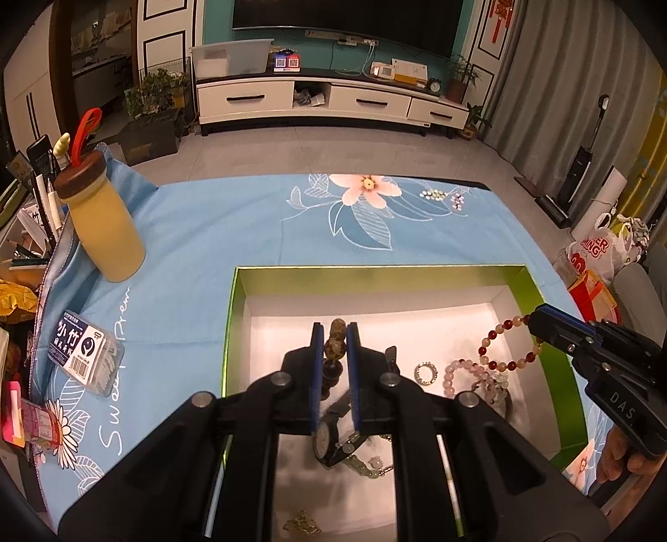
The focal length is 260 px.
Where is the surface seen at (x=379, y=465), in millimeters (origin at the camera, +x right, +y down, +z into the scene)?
(35, 155, 150)

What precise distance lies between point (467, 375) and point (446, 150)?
6.449 feet

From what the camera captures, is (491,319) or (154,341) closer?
(154,341)

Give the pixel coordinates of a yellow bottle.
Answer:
(104, 225)

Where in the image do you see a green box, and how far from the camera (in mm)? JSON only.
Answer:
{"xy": [527, 293], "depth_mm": 208}

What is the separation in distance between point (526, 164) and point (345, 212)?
94.20 inches

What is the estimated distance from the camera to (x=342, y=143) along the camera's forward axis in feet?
4.853

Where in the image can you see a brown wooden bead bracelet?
(334, 348)

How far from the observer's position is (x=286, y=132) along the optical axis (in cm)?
148.8

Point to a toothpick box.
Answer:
[84, 355]

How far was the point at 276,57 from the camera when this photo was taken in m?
1.164

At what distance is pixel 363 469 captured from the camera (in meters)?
0.142

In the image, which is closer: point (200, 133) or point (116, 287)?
point (116, 287)

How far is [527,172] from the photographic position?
1.731 meters

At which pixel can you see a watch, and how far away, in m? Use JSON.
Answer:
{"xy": [329, 434], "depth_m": 0.144}

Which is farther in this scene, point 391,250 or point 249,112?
point 249,112

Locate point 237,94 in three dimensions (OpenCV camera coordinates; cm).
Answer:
(-57.6, -101.8, 120.8)

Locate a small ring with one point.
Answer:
(425, 372)

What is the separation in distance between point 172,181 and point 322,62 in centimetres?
133.1

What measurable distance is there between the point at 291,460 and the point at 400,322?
15.9cm

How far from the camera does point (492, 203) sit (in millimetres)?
427

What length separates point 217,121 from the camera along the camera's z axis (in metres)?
1.320

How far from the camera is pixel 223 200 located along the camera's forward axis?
0.316 metres
